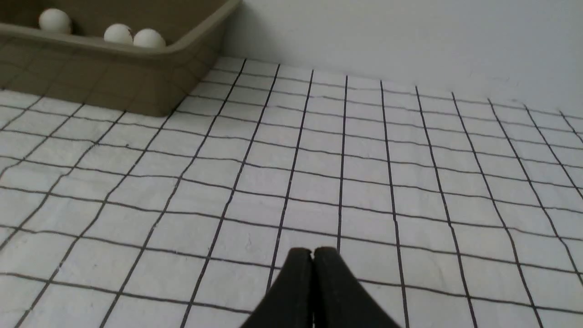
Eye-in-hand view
Q1. Now determine: the spot at x=398, y=174 or the spot at x=550, y=90, which is farther from the camera?
A1. spot at x=550, y=90

Q2. How far apart, point to point, are the spot at x=434, y=142 and the spot at x=296, y=67 in cm? Leave out the unit.
A2. 23.6

Q3. Could you check which is nearer to the camera, the spot at x=217, y=111 or the spot at x=237, y=247?
A3. spot at x=237, y=247

Q4. Am I right that the spot at x=434, y=142 is closer to the camera than the spot at x=296, y=67, or not?
A4. Yes

